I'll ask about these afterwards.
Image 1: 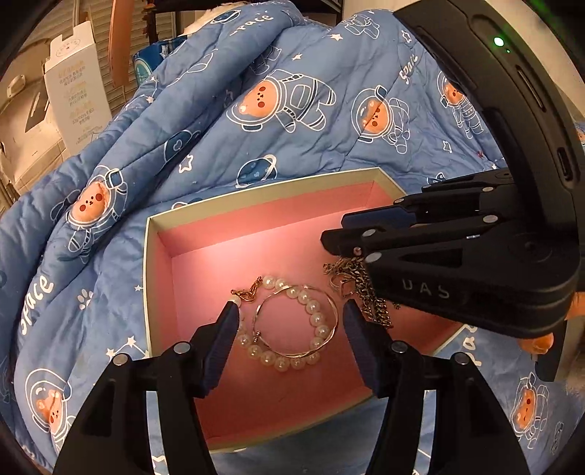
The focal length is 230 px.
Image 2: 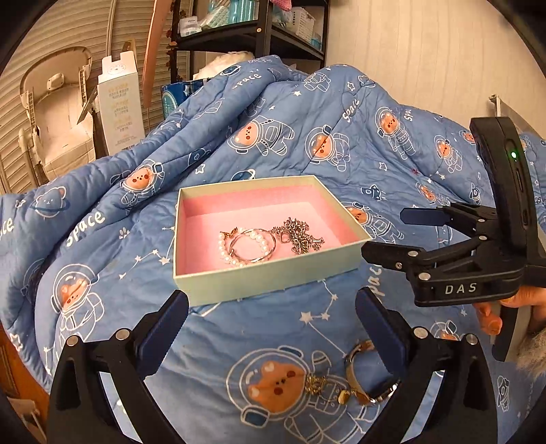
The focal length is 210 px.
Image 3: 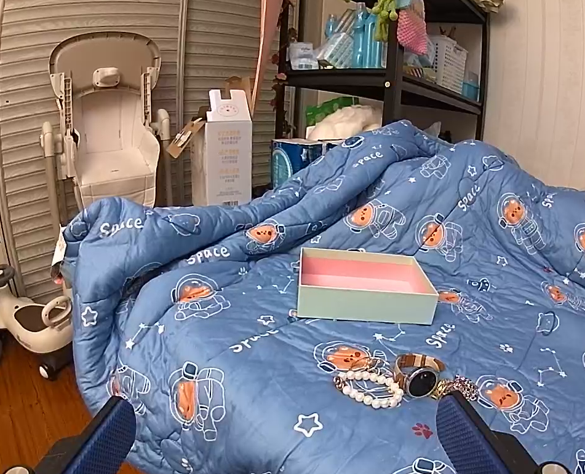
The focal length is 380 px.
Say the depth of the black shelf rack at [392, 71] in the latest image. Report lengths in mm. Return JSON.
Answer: {"value_mm": 975}
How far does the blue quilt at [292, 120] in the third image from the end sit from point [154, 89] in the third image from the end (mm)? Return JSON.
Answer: {"value_mm": 213}
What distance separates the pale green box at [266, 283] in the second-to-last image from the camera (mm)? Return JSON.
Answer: {"value_mm": 192}
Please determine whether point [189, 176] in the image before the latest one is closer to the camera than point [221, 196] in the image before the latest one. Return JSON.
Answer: {"value": false}
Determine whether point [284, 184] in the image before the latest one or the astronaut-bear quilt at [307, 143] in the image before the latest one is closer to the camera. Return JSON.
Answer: {"value": "point [284, 184] in the image before the latest one"}
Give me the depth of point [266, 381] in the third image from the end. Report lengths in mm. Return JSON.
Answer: {"value_mm": 120}
